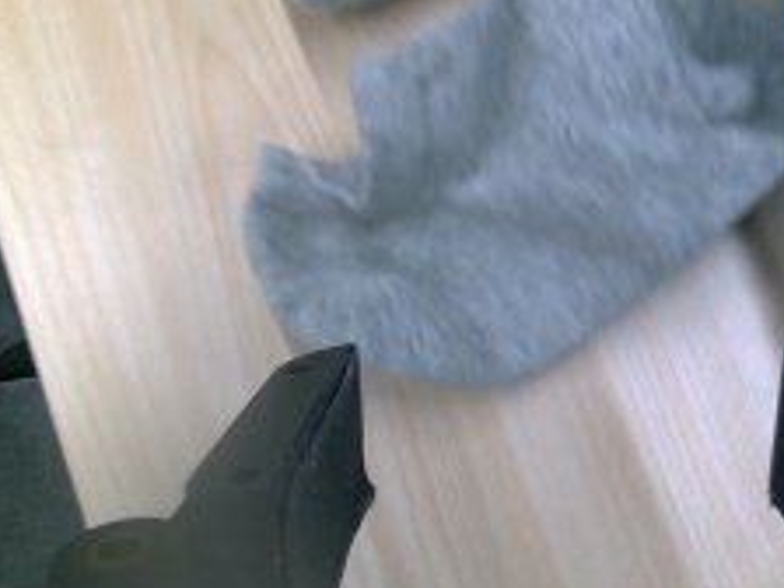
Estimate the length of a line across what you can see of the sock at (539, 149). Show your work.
Actual size: about 13.5 cm
Opposite edges: (294, 331), (739, 3)
Size in the image = sqrt((739 - 294)^2 + (331 - 3)^2) = 553 px
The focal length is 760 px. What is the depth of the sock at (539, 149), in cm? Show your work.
Depth = focal length * actual size / size in the image = 760 * 13.5 / 553 = 18.6 cm
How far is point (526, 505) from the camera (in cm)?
18.3
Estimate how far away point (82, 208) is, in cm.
19.6
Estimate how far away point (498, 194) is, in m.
0.189
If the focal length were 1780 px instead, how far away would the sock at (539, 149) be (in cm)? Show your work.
Depth = focal length * actual size / size in the image = 1780 * 13.5 / 553 = 43.5 cm
